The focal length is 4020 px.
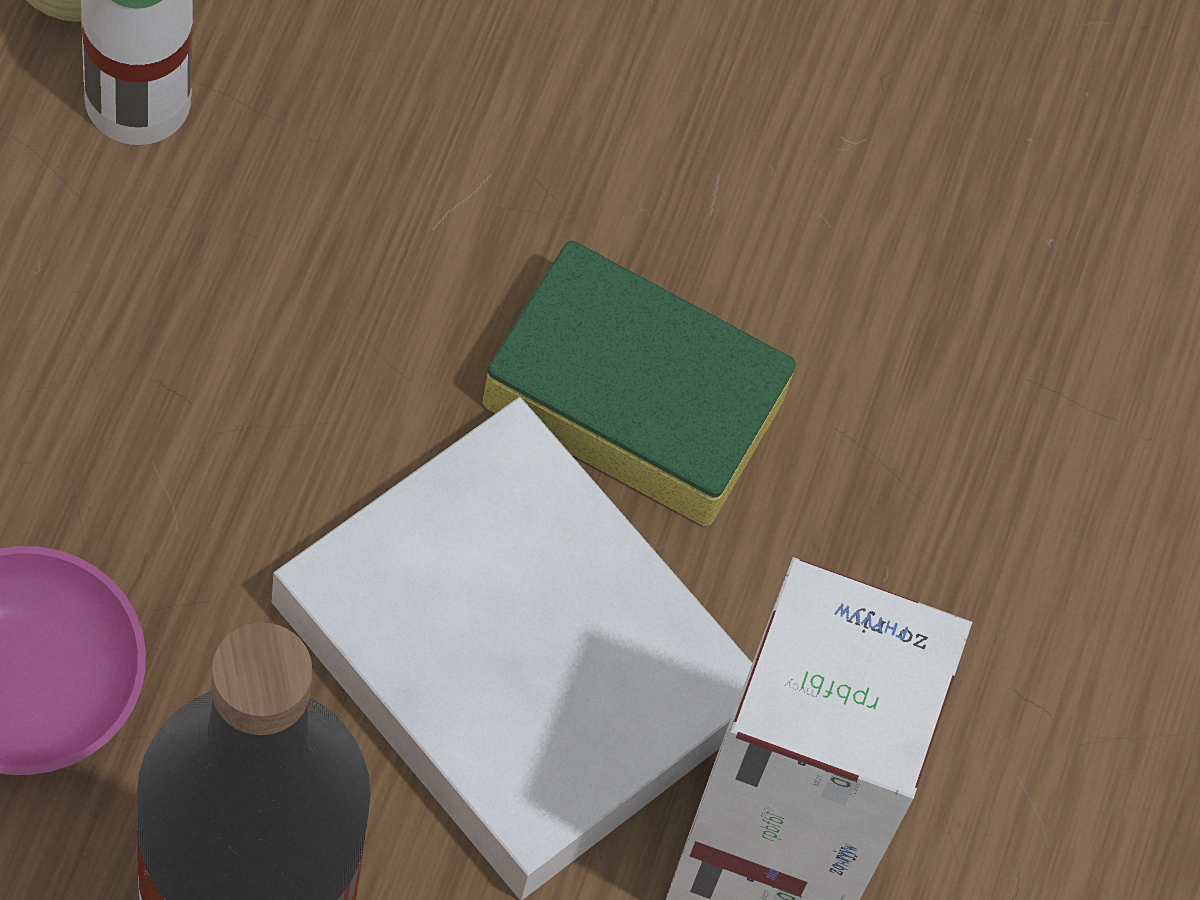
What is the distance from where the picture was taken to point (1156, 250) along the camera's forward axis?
1.639 metres

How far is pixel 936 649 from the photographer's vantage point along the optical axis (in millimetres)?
1340

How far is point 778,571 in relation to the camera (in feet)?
5.135

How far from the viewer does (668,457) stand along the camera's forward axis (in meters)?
1.541

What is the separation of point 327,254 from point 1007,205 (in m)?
0.278

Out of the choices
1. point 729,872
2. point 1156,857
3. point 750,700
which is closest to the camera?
point 750,700

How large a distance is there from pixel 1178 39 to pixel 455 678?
431mm

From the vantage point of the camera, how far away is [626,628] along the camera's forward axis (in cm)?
151.4

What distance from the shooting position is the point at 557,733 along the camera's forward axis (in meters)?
1.495

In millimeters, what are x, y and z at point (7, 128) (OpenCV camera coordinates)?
(-237, -129, 1609)

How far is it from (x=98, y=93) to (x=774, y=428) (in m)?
0.297

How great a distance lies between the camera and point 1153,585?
1579 mm

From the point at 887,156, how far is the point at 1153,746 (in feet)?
0.885

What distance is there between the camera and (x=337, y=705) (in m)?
1.525

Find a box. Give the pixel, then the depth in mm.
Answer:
(822, 743), 1322 mm

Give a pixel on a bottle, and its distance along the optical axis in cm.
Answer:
(253, 785), 125.8 cm

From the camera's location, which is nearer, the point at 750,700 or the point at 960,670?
the point at 750,700

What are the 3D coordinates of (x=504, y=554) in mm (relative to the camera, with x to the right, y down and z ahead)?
(-36, 40, 1521)

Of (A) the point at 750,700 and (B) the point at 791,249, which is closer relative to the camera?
(A) the point at 750,700
